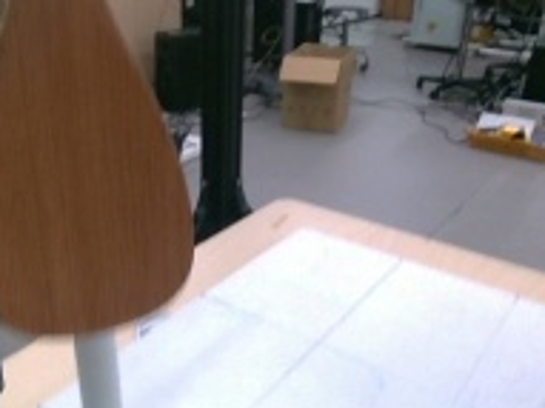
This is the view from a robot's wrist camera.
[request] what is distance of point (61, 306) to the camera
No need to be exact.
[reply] ~0.2 meters.
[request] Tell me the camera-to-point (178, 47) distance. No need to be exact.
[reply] ~3.2 meters.
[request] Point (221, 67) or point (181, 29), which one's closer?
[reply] Point (221, 67).
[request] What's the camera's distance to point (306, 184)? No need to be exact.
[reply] ~2.5 meters.
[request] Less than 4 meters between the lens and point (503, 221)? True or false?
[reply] True.
